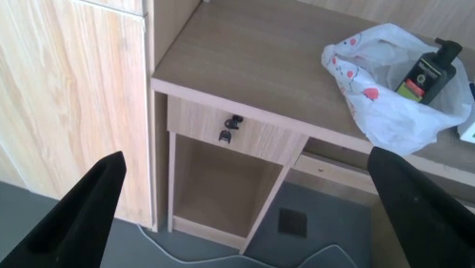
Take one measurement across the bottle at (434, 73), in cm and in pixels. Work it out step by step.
Physical size ≈ 6.5 cm
Endpoints: (419, 60), (445, 83)
Size in the image = √((445 − 419)² + (83 − 60)²) = 35 px
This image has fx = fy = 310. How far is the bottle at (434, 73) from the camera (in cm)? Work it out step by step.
Depth = focal length × physical size / size in the image = 310 × 6.5 / 35 = 57.6 cm
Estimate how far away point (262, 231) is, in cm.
117.0
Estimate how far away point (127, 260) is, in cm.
104.0
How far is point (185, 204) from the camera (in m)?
1.061
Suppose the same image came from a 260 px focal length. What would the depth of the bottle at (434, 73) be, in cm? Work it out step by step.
Depth = focal length × physical size / size in the image = 260 × 6.5 / 35 = 48.3 cm
